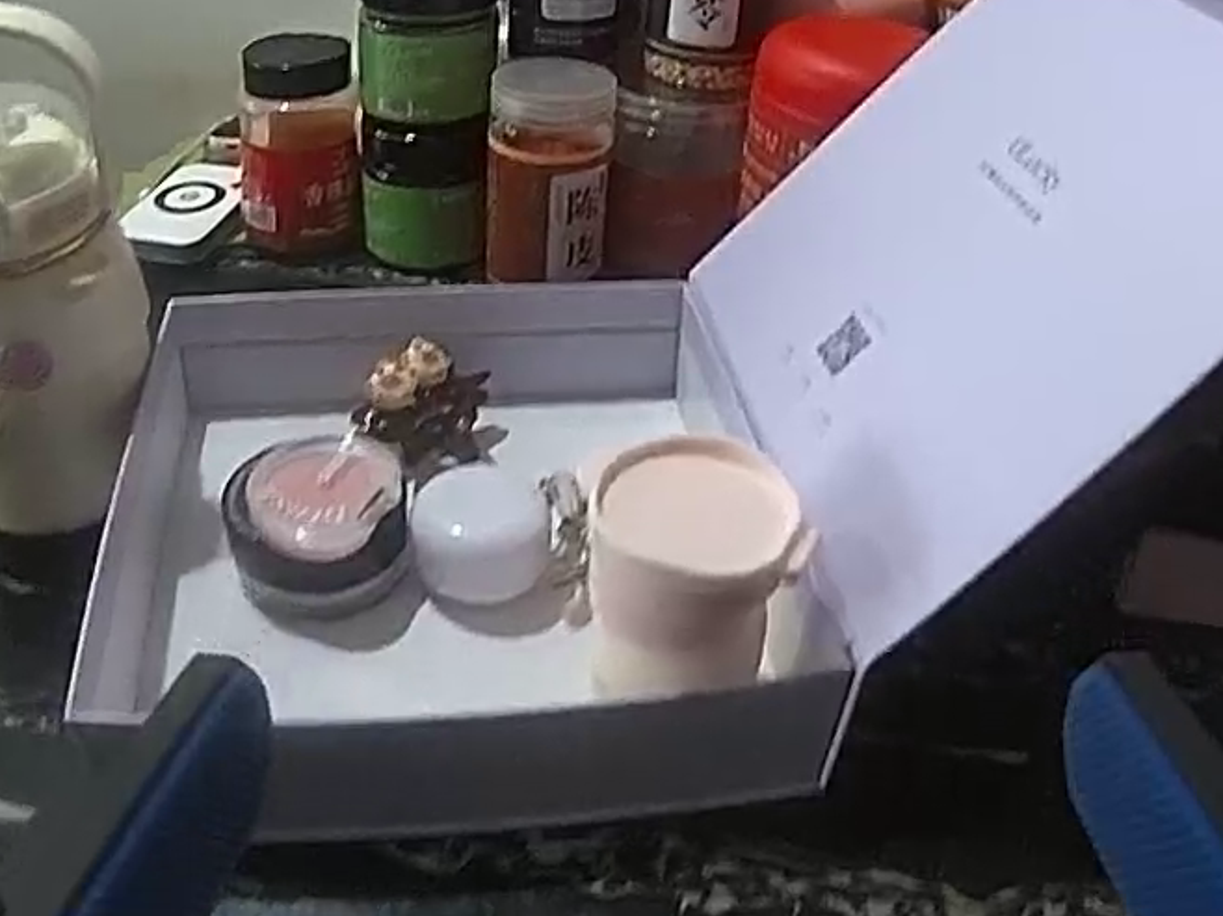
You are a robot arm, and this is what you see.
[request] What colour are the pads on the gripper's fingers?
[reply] Blue
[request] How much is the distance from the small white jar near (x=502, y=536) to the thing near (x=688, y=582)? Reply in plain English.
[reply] Estimated: 107 millimetres.
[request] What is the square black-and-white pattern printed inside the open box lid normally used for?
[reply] Scanning with a phone
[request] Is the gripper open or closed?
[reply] The gripper is open, with its two jaws wide apart.
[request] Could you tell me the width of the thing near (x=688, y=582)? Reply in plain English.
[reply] Around 56 millimetres, I'd say.
